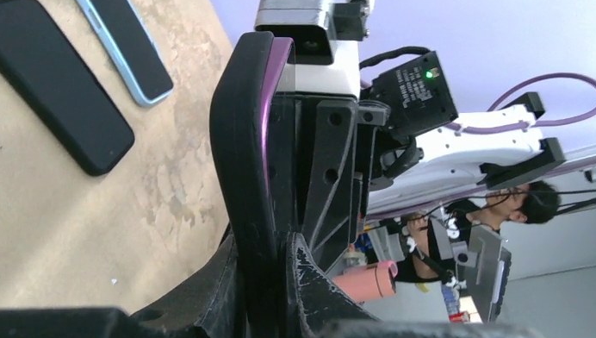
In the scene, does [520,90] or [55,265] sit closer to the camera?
[55,265]

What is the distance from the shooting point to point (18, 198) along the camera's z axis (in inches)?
9.99

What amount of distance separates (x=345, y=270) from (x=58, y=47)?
0.804 m

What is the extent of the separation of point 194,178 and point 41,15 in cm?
23.3

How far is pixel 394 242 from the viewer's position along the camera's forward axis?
1.547 m

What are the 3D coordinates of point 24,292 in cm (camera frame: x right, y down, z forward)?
(-18.4, 8.3, 23.9)

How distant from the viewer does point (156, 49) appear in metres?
0.450

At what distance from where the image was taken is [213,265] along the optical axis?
0.342 feet

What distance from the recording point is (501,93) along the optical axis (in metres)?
0.741

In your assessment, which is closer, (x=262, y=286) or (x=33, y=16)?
(x=262, y=286)

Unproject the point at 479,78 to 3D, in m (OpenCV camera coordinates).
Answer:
(0.351, -0.174, 0.730)

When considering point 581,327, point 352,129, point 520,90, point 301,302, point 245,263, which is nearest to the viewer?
point 301,302

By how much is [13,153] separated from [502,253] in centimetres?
77.0

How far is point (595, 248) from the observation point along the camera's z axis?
3.197 meters

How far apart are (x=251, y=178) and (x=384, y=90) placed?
224 mm

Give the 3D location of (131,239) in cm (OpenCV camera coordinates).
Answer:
(-15.7, 6.6, 34.2)

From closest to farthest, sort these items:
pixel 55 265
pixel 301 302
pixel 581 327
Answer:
pixel 301 302
pixel 55 265
pixel 581 327

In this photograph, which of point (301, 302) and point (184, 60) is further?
point (184, 60)

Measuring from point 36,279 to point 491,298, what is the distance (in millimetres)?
757

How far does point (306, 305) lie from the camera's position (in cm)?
7.6

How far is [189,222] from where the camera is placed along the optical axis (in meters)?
0.434

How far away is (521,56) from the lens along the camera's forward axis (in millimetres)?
700

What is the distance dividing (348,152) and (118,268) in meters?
0.231
